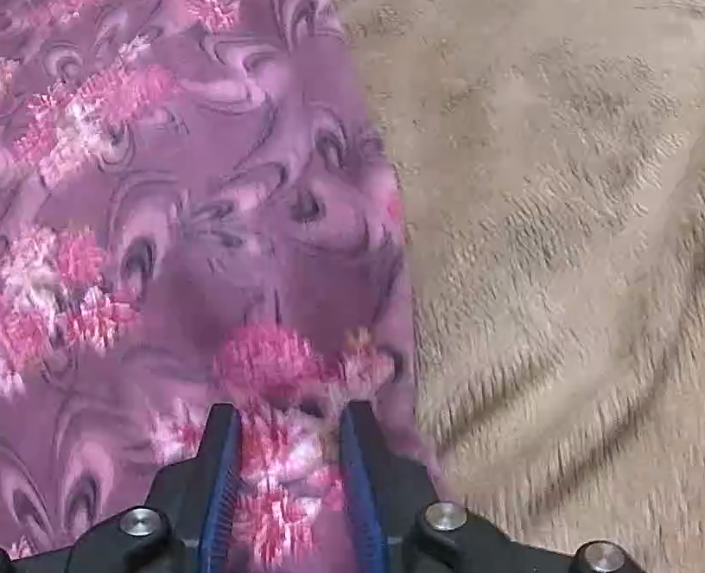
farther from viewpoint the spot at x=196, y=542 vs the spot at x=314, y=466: the spot at x=314, y=466
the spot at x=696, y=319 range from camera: 10 cm
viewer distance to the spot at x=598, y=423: 10 cm
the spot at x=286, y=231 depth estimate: 12 cm
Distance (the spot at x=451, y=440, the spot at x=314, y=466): 3 cm
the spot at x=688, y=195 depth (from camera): 11 cm
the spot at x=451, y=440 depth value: 10 cm
